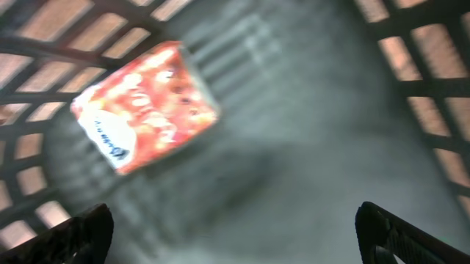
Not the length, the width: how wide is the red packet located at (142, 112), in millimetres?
Best guess: 71 millimetres.
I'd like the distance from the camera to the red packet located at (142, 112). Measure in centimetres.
Maybe 13.5 centimetres.
